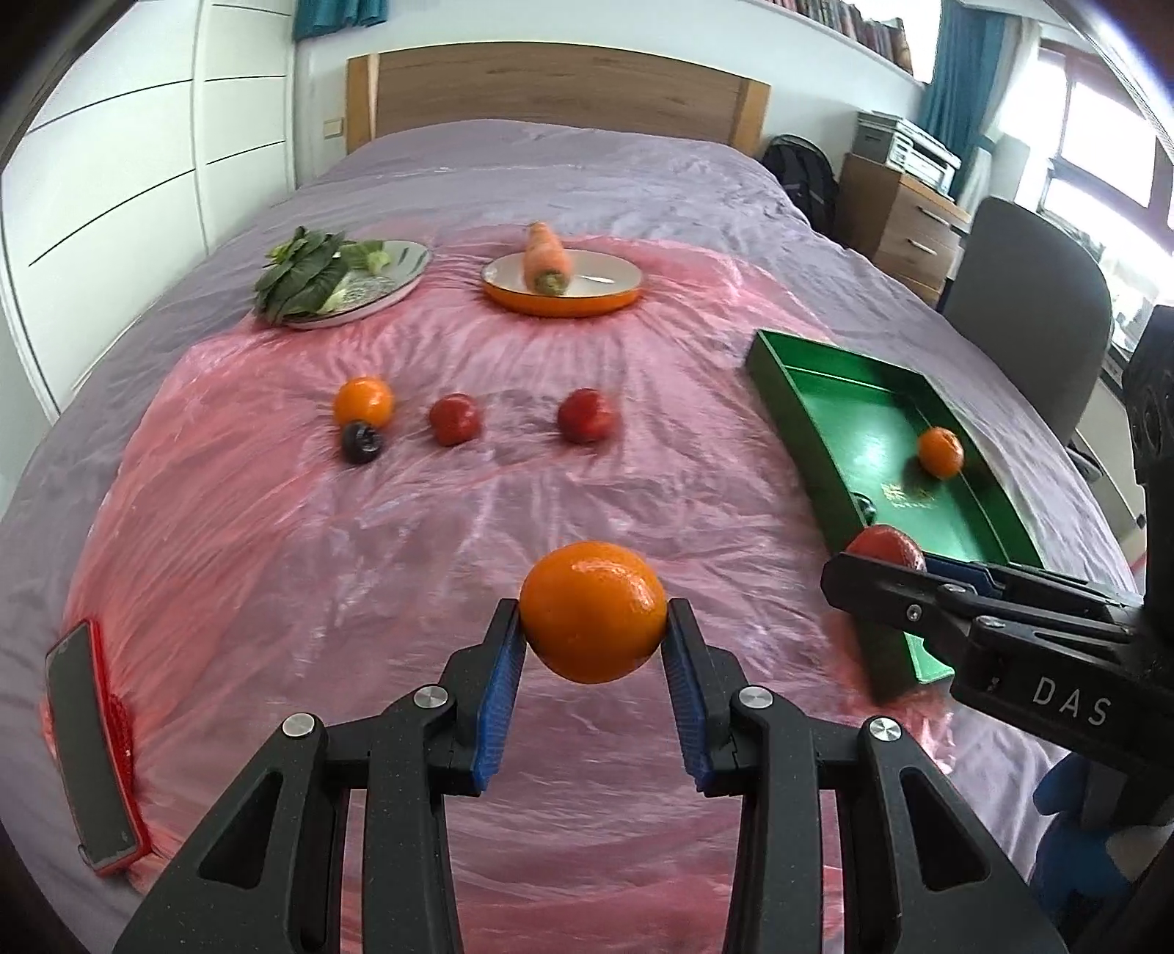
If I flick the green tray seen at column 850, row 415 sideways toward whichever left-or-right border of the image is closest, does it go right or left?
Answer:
right
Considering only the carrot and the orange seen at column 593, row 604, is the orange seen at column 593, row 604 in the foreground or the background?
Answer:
the foreground
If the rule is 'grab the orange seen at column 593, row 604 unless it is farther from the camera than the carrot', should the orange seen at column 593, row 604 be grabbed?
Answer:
yes
